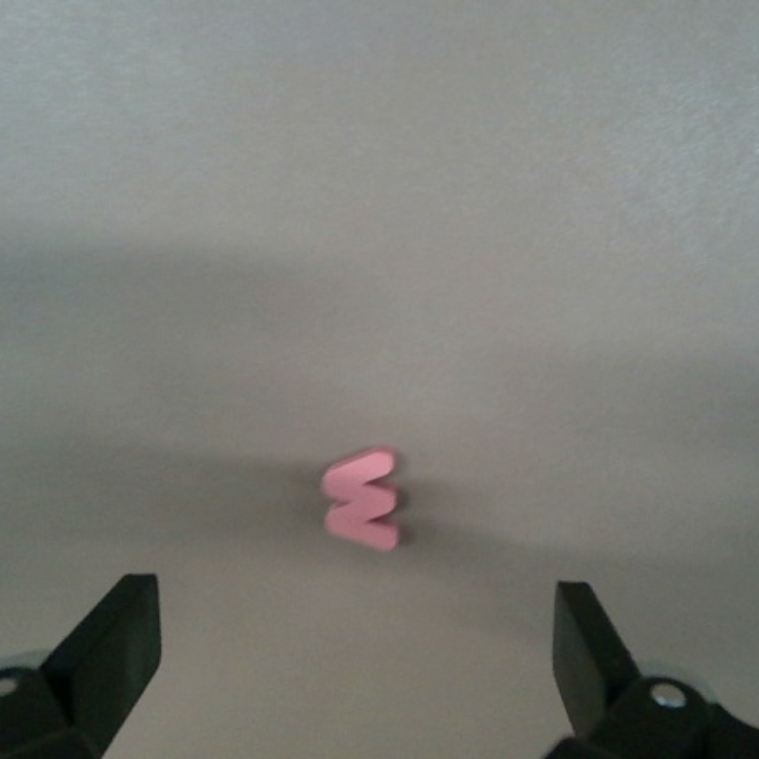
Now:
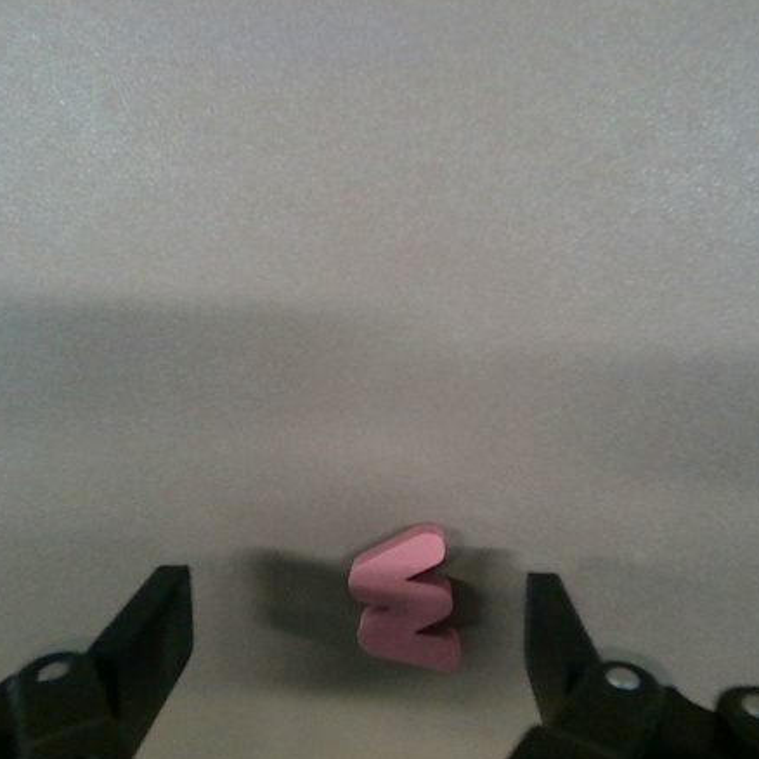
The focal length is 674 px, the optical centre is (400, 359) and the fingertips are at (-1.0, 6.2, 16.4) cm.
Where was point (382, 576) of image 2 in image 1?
[345, 479]
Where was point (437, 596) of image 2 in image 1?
[385, 497]
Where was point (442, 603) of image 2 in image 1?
[389, 502]
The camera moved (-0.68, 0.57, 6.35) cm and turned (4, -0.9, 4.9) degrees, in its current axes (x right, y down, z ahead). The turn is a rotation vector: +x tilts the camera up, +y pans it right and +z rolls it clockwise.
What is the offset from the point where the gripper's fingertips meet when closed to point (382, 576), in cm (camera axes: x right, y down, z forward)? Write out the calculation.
Match in image 1: (345, 479)
Lens distortion: small
With the camera's turn undone = (345, 479) rotated by (-4, 0.9, -4.9) degrees = (368, 532)
Disparity in y = 532 - 576 = -44 px
Pixels from centre = 532 - 359 = 173 px
Depth = (focal length · move down - pixels from centre · move ahead) / disparity = (674 · 0.57 - 173 · 6.35) / (-44) = (384.18 - 1098.55) / (-44) = -714.37 / (-44) = 16.2 cm
Right of the camera = (x - centre x) · depth / focal length = (382 - 400) · 16.2 / 674 = -0.4 cm
Down from the camera = (y - centre y) · depth / focal length = (576 - 359) · 16.2 / 674 = 5.2 cm
Offset = (right, down, depth) - fingertips = (-0.4, 5.2, 16.2) - (-1.0, 6.2, 16.4) = (0.6, -1.0, -0.2) cm
If I closed now, would that point be between the fingertips? yes
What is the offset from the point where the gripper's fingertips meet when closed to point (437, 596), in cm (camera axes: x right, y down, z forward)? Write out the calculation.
Match in image 1: (385, 497)
Lens distortion: small
With the camera's turn undone = (385, 497) rotated by (-4, 0.9, -4.9) degrees = (409, 547)
Disparity in y = 547 - 596 = -49 px
Pixels from centre = 547 - 359 = 188 px
Depth = (focal length · move down - pixels from centre · move ahead) / disparity = (674 · 0.57 - 188 · 6.35) / (-49) = (384.18 - 1193.8) / (-49) = -809.62 / (-49) = 16.5 cm
Right of the camera = (x - centre x) · depth / focal length = (437 - 400) · 16.5 / 674 = 0.9 cm
Down from the camera = (y - centre y) · depth / focal length = (596 - 359) · 16.5 / 674 = 5.8 cm
Offset = (right, down, depth) - fingertips = (0.9, 5.8, 16.5) - (-1.0, 6.2, 16.4) = (1.9, -0.4, 0.1) cm
If I closed now, would that point be between the fingertips? yes
